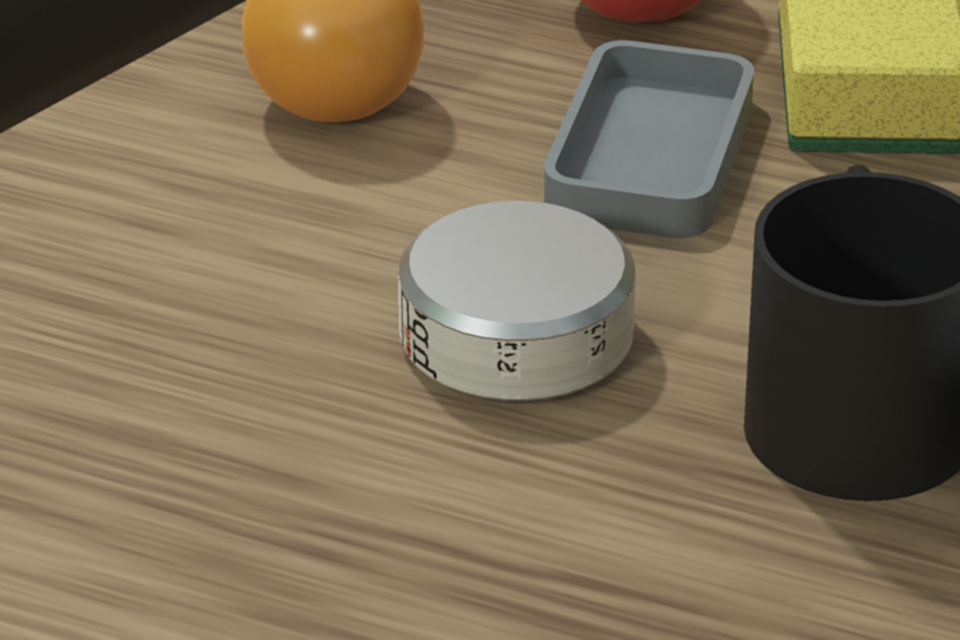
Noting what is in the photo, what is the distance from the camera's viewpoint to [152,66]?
137.3 centimetres

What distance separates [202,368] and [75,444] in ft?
0.199

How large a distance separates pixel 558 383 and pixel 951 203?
151 mm

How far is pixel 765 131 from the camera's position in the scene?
52.42 inches

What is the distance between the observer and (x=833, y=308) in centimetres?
109.8

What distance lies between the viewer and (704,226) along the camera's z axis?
1272mm

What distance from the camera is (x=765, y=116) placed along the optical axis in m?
1.341

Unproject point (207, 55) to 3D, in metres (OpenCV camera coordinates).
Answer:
(-0.112, -0.109, 1.380)

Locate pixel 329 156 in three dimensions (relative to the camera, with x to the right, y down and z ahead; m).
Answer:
(-0.059, -0.064, 1.317)

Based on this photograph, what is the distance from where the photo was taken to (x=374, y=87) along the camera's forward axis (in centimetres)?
130.7

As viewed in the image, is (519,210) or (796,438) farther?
(519,210)

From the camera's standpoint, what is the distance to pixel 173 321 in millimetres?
1227

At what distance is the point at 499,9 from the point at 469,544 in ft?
1.160

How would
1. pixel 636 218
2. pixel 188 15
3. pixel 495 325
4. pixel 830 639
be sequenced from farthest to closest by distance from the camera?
pixel 636 218 → pixel 495 325 → pixel 830 639 → pixel 188 15

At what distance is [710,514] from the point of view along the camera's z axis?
1135 mm

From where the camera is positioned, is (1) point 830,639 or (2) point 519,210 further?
(2) point 519,210

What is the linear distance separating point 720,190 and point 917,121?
8.5cm

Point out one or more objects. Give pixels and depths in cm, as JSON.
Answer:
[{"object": "can", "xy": [516, 301], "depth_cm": 117.6}]
